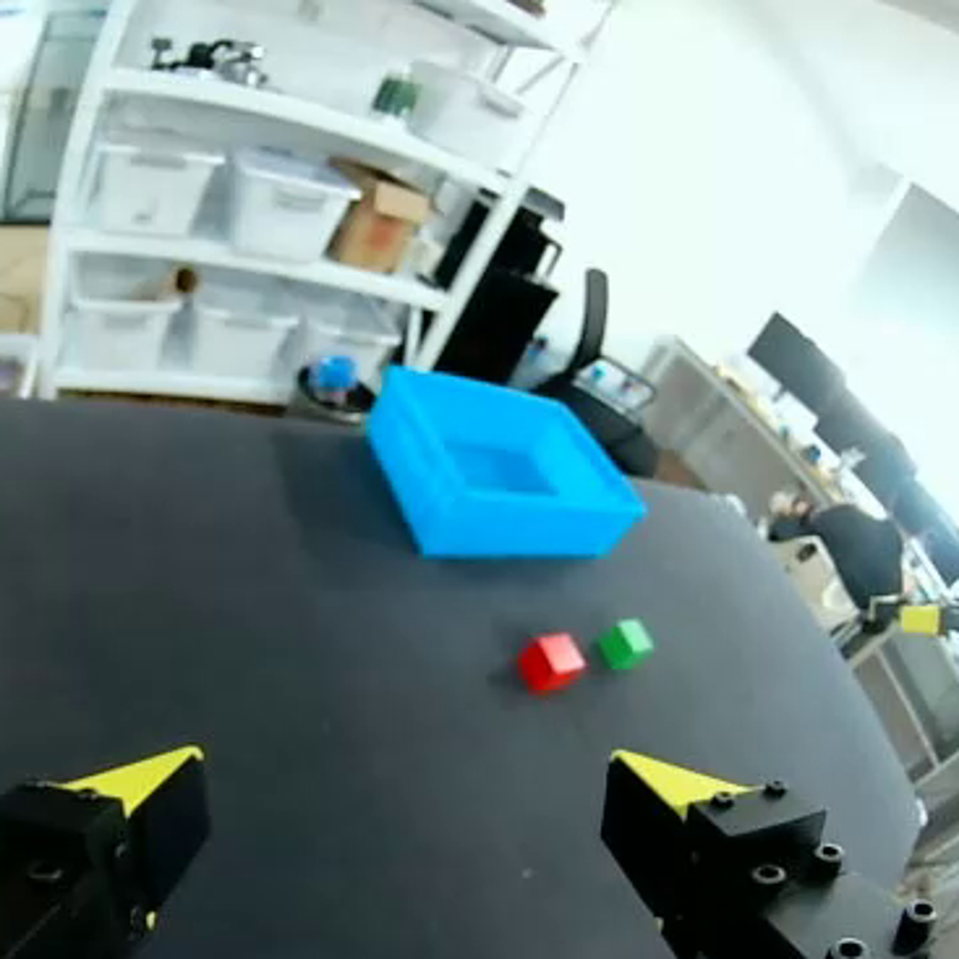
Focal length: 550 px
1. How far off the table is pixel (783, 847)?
230 millimeters
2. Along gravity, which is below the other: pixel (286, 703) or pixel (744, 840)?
Pixel (286, 703)
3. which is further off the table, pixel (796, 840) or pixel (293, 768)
Pixel (796, 840)
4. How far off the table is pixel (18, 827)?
181 millimeters
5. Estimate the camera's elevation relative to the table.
269 millimeters
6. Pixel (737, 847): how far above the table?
228 millimeters
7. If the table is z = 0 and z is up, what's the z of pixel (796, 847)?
231 millimeters
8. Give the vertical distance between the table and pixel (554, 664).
26 millimeters
